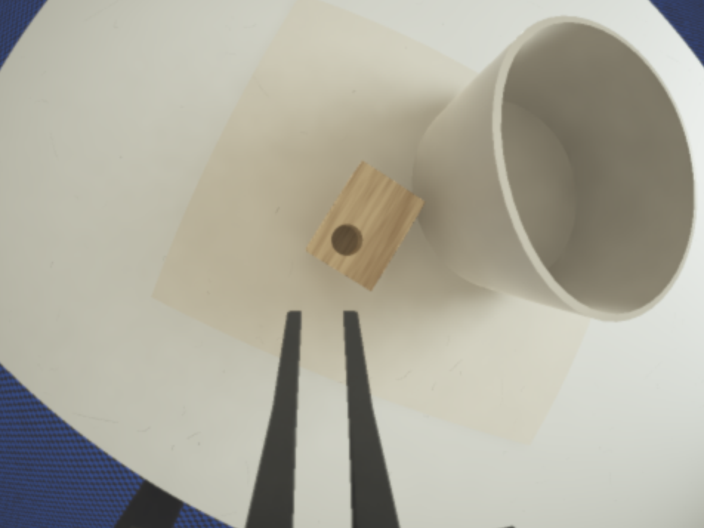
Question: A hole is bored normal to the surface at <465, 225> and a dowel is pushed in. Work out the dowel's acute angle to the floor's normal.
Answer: 89 deg

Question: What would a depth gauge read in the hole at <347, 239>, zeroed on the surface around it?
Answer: 0.020m

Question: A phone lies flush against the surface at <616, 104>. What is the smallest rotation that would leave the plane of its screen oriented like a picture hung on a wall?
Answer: 1 deg

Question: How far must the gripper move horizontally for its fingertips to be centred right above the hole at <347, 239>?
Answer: 0.034m

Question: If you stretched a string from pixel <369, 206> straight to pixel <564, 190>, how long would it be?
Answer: 0.202m

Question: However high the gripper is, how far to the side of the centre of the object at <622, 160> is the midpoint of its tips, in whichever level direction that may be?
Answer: 0.175m

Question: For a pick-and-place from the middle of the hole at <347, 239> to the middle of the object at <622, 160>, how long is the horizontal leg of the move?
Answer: 0.148m

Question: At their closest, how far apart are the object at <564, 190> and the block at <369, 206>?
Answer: 0.011m

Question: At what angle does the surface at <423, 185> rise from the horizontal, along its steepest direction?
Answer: 89 deg

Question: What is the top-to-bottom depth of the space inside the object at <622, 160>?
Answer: 0.132m

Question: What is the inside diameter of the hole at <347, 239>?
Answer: 0.019m

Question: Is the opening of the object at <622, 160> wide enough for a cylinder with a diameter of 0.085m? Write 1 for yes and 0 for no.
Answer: 1

